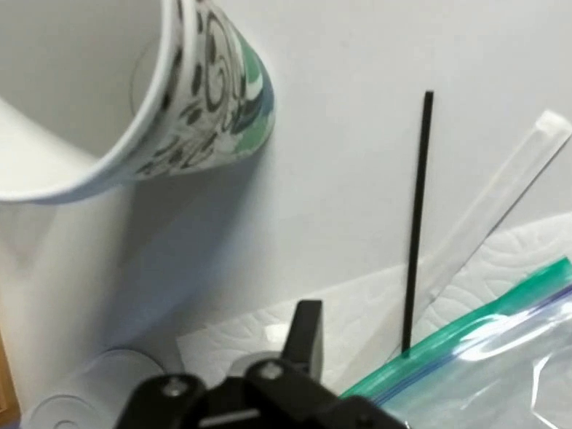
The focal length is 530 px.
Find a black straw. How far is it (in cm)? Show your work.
Position in the image: (418, 218)
Edge pixels: (404, 355), (428, 90)
Apparent size = sqrt((428 - 404)**2 + (355 - 90)**2) = 266 px
True size ~ 12.0 cm
Distance from the camera = focal length * true size / apparent size = 530 * 12.0 / 266 = 23.9 cm
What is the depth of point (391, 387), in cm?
24.0
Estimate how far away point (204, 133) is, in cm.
16.9
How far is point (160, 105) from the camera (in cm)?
12.9
